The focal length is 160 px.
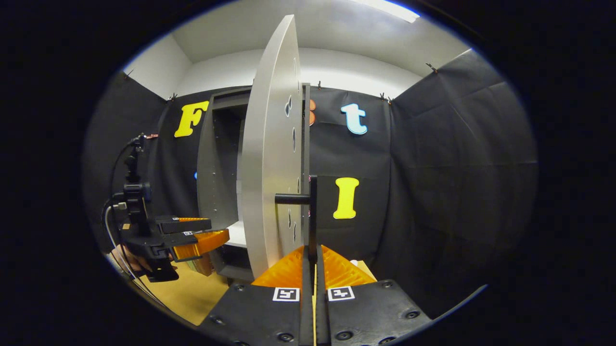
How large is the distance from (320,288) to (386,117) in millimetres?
909

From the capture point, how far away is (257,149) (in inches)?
3.97

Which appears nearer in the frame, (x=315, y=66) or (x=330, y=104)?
(x=330, y=104)

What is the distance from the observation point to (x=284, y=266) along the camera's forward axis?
0.09m

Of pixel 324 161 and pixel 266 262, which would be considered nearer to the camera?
pixel 266 262

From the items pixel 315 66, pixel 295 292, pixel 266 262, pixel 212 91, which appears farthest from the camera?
pixel 315 66

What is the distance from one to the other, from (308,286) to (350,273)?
2.9 centimetres

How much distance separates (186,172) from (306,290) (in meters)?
0.80

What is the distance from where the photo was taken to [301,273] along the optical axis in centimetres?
8.5

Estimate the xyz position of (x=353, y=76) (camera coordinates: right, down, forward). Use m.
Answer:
(0.398, -1.008, 1.043)

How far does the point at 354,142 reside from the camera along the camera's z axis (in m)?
0.72

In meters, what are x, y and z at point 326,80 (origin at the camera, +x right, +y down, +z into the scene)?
(0.147, -0.903, 1.043)

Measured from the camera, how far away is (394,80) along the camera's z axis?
100.3 cm

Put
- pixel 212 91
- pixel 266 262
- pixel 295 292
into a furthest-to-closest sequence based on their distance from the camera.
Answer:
pixel 212 91 > pixel 266 262 > pixel 295 292

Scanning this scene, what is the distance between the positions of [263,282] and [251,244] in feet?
0.12

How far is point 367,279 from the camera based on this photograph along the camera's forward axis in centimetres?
6.8

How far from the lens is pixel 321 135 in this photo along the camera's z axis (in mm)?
697

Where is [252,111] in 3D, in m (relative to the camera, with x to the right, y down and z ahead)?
(-0.043, -0.057, 0.102)

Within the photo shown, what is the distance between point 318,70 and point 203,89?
3.094 feet

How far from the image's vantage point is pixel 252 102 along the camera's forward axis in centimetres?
10.2

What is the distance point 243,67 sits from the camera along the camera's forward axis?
2.795 feet

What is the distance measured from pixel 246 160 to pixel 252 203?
0.03 meters

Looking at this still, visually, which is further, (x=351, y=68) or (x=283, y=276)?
(x=351, y=68)
